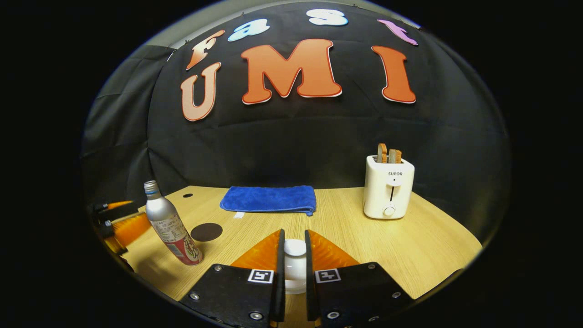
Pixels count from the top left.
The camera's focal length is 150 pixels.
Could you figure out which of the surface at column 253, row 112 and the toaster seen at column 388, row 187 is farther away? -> the surface at column 253, row 112
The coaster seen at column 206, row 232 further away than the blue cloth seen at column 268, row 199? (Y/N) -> N
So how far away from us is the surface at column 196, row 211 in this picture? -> 40.1cm
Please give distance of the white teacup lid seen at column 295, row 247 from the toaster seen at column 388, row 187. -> 27.6cm
